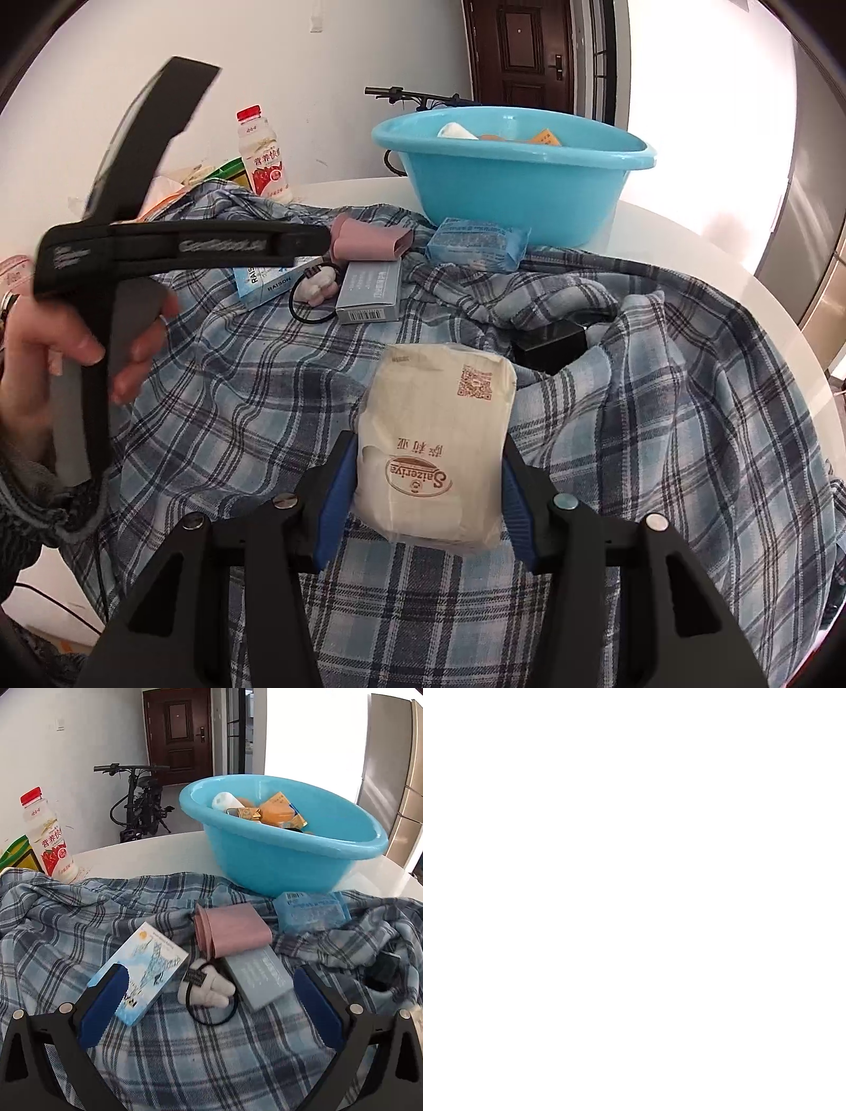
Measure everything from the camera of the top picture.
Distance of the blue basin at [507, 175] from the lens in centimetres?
The blue basin at [507, 175] sits about 21.4 cm away.
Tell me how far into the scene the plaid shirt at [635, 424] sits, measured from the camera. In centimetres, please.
The camera is 14.4 cm from the plaid shirt at [635, 424].
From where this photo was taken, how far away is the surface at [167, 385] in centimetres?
The camera is 23.3 cm from the surface at [167, 385].
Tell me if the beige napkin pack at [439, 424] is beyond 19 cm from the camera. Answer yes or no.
No
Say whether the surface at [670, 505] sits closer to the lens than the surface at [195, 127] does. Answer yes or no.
Yes
